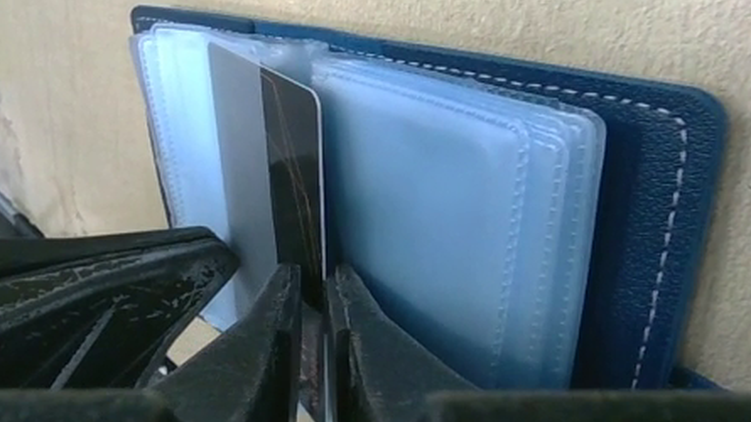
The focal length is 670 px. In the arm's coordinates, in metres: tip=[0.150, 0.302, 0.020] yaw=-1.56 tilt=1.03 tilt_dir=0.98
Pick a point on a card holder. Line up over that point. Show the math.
Card holder: pixel (664, 127)
Spot straight below the gripper: (350, 266)
Gap right in the image ≈ 0.068 m
Gap up in the image ≈ 0.047 m
Image right, in the arm's axes = (cos(yaw), sin(yaw)) = (cos(-1.56), sin(-1.56)) = (0.011, -1.000)
Image up, in the arm's axes = (-sin(yaw), cos(yaw)) = (1.000, 0.011)
Move = gap right × image right + gap up × image up = 0.068 × (0.011, -1.000) + 0.047 × (1.000, 0.011) = (0.048, -0.067) m
Target = tip + move = (0.150, 0.302) + (0.048, -0.067) = (0.198, 0.235) m
Length of the move = √(0.048² + (-0.067)²) = 0.082 m
Already lined up (within 0.02 m)? 0.082 ≥ 0.02, so no
